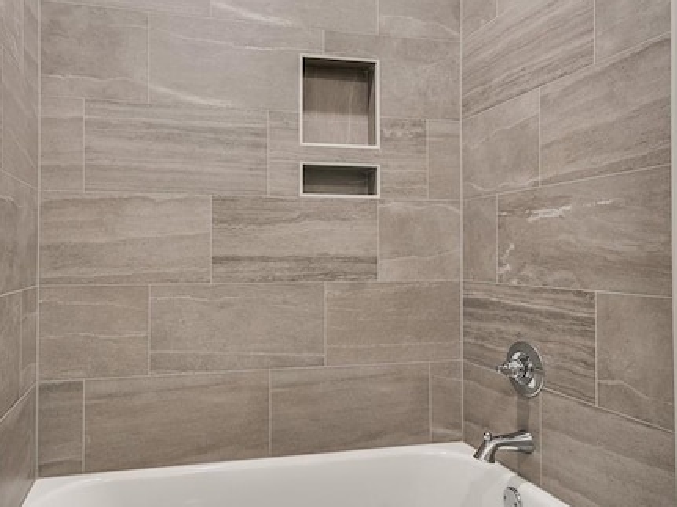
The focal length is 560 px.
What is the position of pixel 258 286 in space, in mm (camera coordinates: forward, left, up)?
(1883, 275, -112)

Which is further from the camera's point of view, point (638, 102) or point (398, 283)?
point (398, 283)

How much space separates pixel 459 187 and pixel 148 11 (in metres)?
1.24

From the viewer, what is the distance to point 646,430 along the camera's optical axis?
1326 millimetres

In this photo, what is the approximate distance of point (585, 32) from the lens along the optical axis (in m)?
1.51

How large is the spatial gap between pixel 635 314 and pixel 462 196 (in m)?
0.86

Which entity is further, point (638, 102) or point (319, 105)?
point (319, 105)

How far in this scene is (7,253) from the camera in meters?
1.30

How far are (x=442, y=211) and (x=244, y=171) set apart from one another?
74cm

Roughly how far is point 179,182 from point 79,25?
0.58 m

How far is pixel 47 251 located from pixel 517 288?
1474 mm

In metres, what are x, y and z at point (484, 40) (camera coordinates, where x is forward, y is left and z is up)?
(1.96, -0.50, 0.74)

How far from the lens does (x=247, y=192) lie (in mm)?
1864

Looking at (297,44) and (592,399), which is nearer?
(592,399)

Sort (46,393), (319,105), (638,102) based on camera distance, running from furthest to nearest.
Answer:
(319,105)
(46,393)
(638,102)

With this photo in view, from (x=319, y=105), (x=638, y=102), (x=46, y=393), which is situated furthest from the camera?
(x=319, y=105)

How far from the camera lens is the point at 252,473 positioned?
1.82 m

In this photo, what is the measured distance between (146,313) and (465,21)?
1538 millimetres

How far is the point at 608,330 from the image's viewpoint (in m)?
1.43

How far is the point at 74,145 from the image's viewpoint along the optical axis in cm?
170

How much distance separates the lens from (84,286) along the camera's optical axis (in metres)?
1.72

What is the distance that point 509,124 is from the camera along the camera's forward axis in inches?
71.8

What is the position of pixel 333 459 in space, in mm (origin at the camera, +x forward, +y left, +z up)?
(1915, 20, -698)
